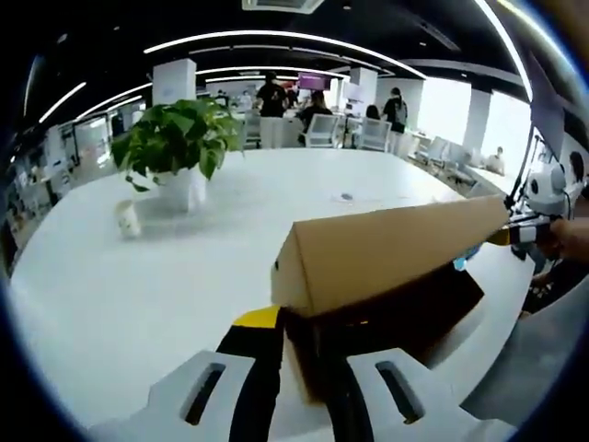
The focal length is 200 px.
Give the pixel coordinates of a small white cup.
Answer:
[129,219]

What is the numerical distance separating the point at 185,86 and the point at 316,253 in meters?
5.730

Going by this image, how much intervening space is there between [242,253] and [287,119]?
2860mm

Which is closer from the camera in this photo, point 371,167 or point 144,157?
point 144,157

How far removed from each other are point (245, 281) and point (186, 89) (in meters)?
5.554

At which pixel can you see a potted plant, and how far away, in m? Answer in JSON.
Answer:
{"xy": [176, 147], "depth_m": 0.338}

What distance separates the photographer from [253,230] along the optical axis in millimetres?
429

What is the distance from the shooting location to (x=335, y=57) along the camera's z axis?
441.0cm

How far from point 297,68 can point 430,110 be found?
455.7 cm

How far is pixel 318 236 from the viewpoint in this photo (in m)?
0.098

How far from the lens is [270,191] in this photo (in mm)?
595

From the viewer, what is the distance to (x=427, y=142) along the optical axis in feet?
11.733

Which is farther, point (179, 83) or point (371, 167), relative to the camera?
point (179, 83)

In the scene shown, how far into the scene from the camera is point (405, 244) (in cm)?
9.3

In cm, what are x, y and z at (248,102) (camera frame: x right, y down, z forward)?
(-161.5, -360.7, 507.3)

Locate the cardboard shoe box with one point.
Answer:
(386, 276)

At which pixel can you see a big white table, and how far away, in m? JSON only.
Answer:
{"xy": [276, 211], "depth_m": 0.502}

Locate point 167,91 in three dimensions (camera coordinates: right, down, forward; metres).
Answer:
(-3.498, -3.336, 3.319)

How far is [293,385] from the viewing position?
0.178 metres

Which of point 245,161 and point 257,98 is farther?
point 257,98

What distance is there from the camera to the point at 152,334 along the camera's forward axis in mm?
195
